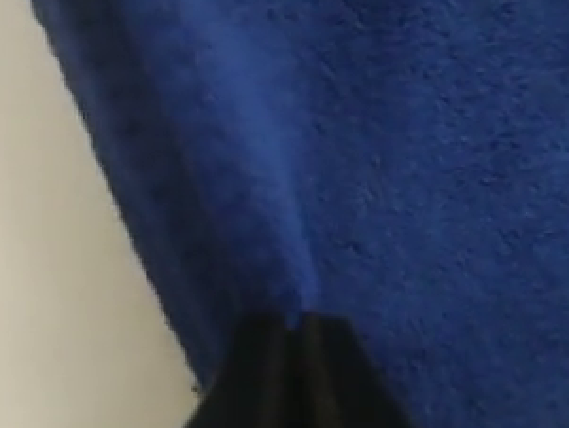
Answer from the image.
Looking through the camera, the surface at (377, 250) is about 5.5 inches away.
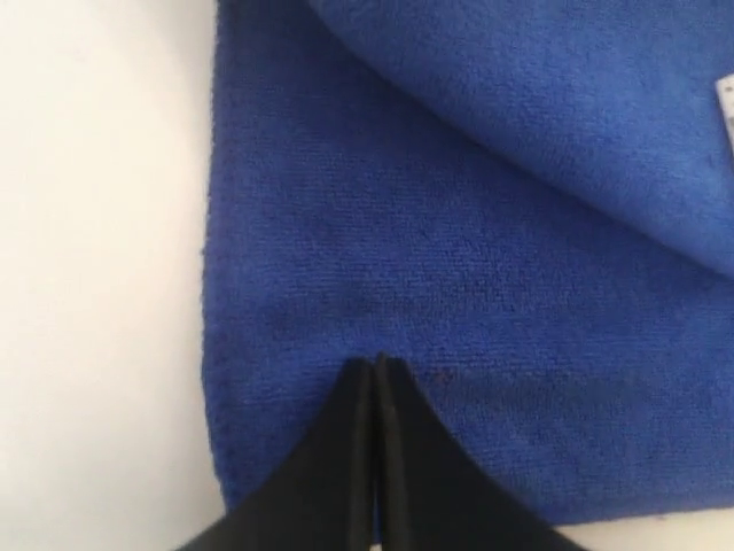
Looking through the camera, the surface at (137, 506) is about 4.4 inches away.
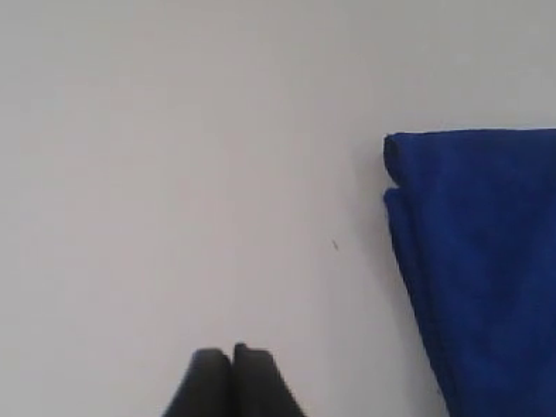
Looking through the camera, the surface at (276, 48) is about 19.4 inches away.
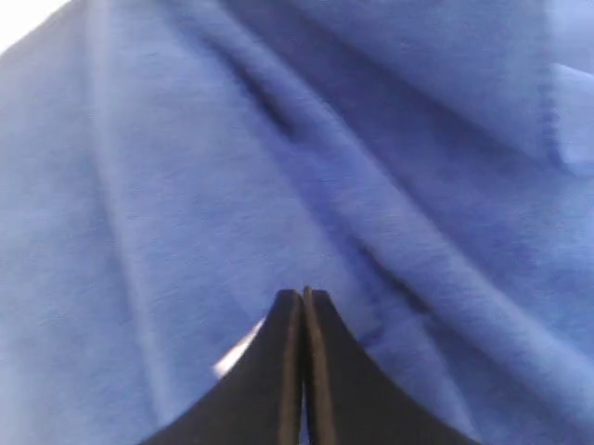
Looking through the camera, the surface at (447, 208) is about 6.1 inches away.
